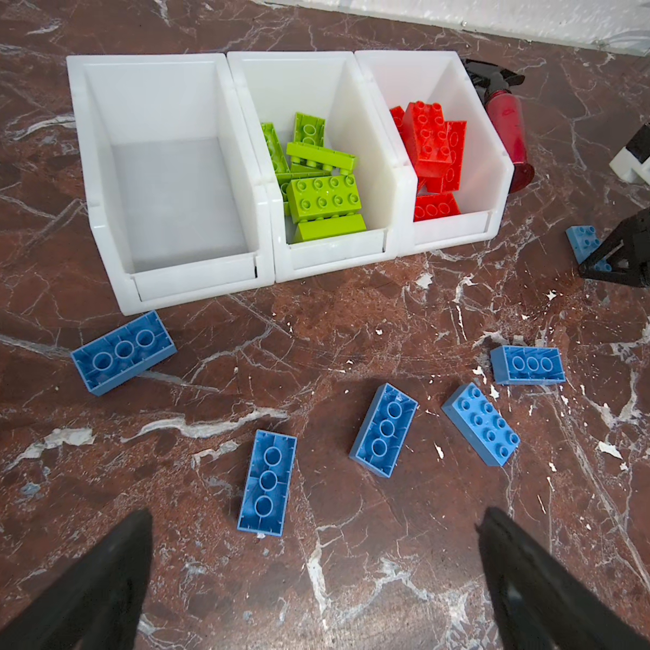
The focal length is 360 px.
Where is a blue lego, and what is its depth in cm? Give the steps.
Position in the image: (261, 518)
Opposite edges: (247, 479), (289, 487)
Span in the image = √((289 − 247)² + (487 − 479)²) = 43 px
Real span ≈ 3.2 cm
Distance from the camera = focal length × real span / span in the image = 360 × 3.2 / 43 = 26.8 cm
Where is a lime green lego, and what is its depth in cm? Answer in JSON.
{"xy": [323, 197], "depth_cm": 33.0}
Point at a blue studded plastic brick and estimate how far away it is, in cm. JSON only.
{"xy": [128, 350], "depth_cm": 28.2}
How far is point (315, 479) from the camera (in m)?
0.295
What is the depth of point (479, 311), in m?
0.383
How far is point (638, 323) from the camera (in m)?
0.429
